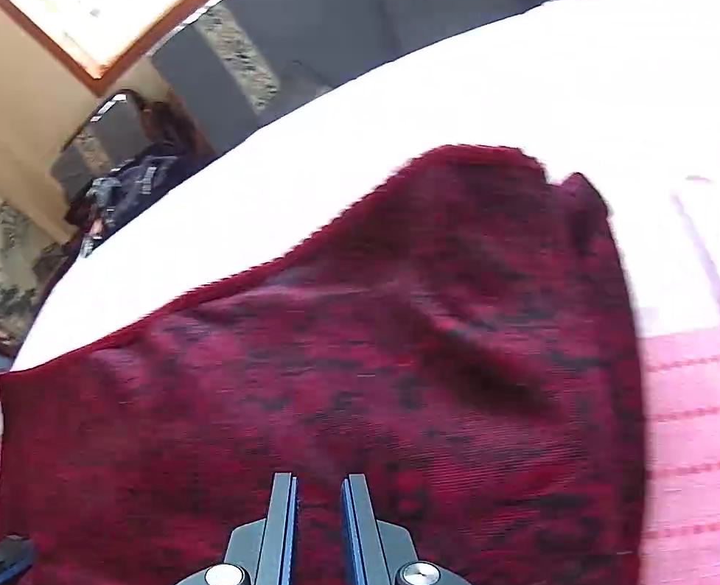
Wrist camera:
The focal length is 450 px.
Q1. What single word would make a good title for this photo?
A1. Fabric

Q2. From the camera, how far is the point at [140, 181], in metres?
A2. 1.064 m

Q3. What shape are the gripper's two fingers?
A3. They are long, narrow and straight, like a pair of slim bars.

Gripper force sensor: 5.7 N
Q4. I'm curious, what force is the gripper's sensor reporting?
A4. The gripper force sensor reads 5.7 N.

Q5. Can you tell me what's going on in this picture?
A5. A two-fingered gripper is held over a dark red, mottled piece of fabric spread on a white surface, with pink cloth to the right and some furniture and dark items in the background.

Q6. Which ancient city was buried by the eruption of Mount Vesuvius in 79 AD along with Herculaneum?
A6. Pompeii was buried by that eruption.

